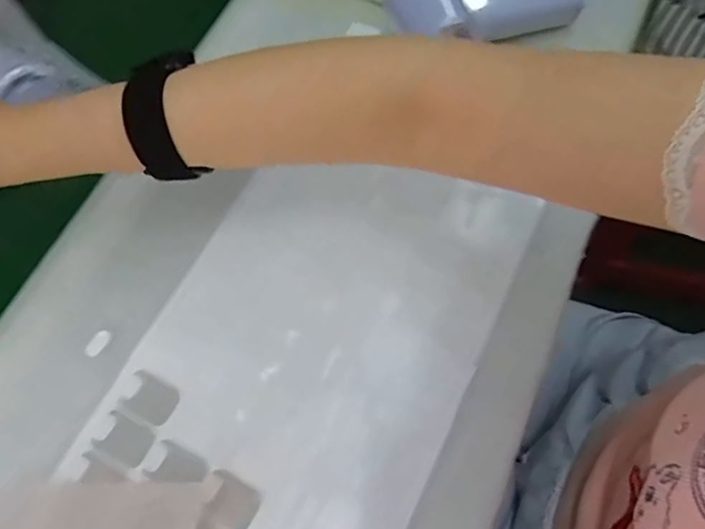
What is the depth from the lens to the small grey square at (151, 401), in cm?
34.7
